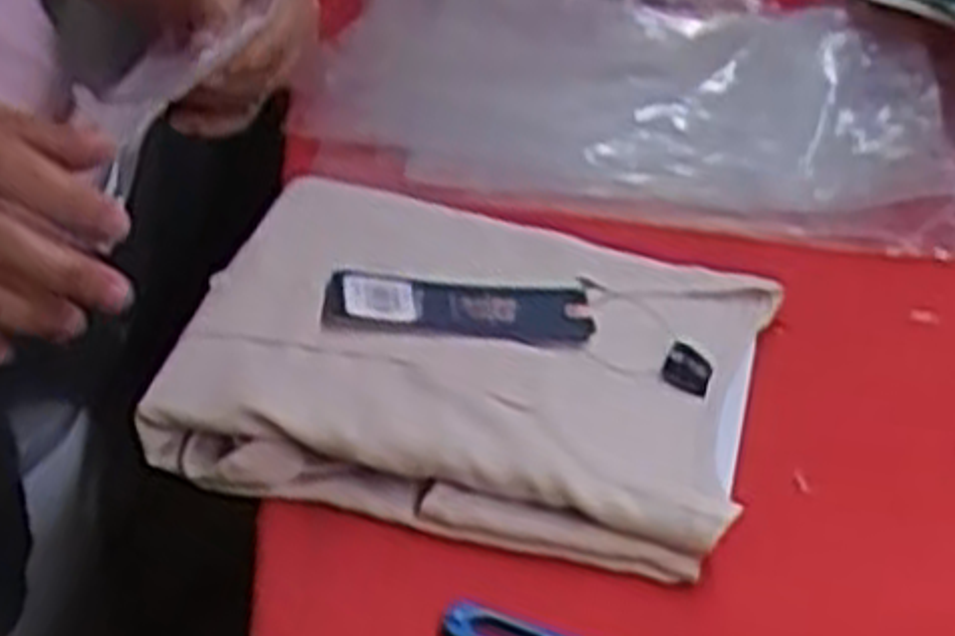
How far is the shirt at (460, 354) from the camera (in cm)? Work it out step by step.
Opposite edges: (146, 393), (740, 514)
Actual size ≈ 27.9 cm
Apparent size = √((740 - 146)² + (514 - 393)²) = 606 px
Focal length ≈ 1510 px
Distance from the camera = focal length × actual size / apparent size = 1510 × 27.9 / 606 = 69.5 cm
